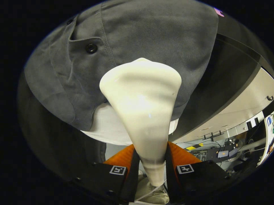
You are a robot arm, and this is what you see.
Q1. For the dark beam at pixel column 218, row 94 and the hanging grey shirt at pixel column 149, row 36, how much farther from the camera is the first?
A1. Just about 3.1 cm.

Q2. What is the direct line distance between the dark beam at pixel column 218, row 94 and the spot at column 174, row 155?
A2. 14.1 cm

Q3. Is the spot at column 213, row 155 more in the foreground than the white garment at pixel column 106, row 128?
A3. No

Q4. depth of the cream-white garment steamer at pixel column 142, row 108
A4. The cream-white garment steamer at pixel column 142, row 108 sits about 10.6 cm away.

Q5. what depth is the spot at column 147, row 154 at
A5. Its depth is about 9.8 cm.

Q6. Which sits closer to the camera, the spot at column 202, row 98 or the spot at column 174, row 155, in this frame?
A6. The spot at column 174, row 155 is the nearer one.

Q7. Range to the dark button at pixel column 91, row 48?
A7. It's 9.5 cm away.

